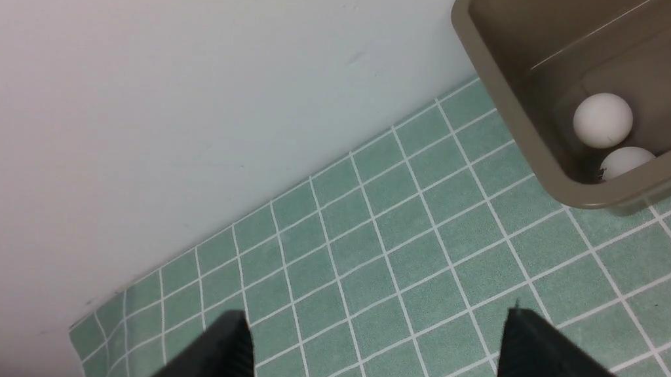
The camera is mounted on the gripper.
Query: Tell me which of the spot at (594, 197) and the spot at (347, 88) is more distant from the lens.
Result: the spot at (347, 88)
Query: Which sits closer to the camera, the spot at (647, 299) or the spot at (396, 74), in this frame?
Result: the spot at (647, 299)
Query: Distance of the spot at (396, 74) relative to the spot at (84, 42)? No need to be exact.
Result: 10 in
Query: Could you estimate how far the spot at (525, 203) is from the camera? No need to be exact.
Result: 18 in
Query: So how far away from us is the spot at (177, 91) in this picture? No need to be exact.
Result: 19 in
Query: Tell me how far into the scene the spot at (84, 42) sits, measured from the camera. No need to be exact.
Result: 17 in
